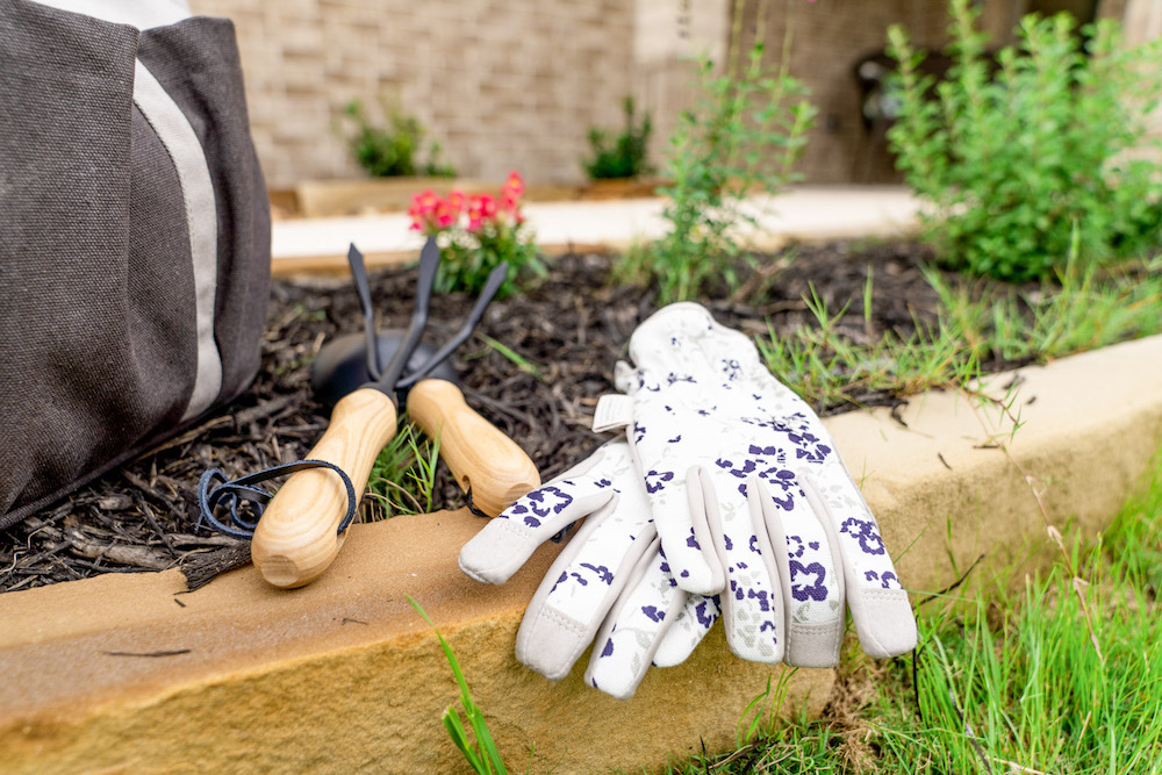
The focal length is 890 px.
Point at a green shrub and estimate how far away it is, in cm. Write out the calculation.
Position in the image: (724, 170)
Edge pixels: (664, 300), (761, 23)
Size in the image = √((761 − 664)² + (300 − 23)²) = 293 px
Physical size ≈ 29.6 cm
Distance from the camera = focal length × physical size / size in the image = 890 × 29.6 / 293 = 89.9 cm
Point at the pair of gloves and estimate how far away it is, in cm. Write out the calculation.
Position in the image: (697, 525)
Edge pixels: (464, 546), (868, 511)
Size in the image = √((868 − 464)² + (546 − 511)²) = 406 px
Physical size ≈ 20.3 cm
Distance from the camera = focal length × physical size / size in the image = 890 × 20.3 / 406 = 44.5 cm
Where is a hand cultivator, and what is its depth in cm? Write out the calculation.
Position in the image: (366, 432)
Edge pixels: (252, 553), (506, 274)
Size in the image = √((506 − 252)² + (553 − 274)²) = 377 px
Physical size ≈ 20.4 cm
Distance from the camera = focal length × physical size / size in the image = 890 × 20.4 / 377 = 48.2 cm
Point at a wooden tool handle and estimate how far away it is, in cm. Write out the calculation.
Position in the image: (322, 493)
Edge pixels: (269, 581), (380, 393)
Size in the image = √((380 − 269)² + (581 − 393)²) = 218 px
Physical size ≈ 10.3 cm
Distance from the camera = focal length × physical size / size in the image = 890 × 10.3 / 218 = 42.1 cm
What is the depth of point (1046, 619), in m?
0.536
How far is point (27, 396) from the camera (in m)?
0.438
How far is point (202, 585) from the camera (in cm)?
42.2
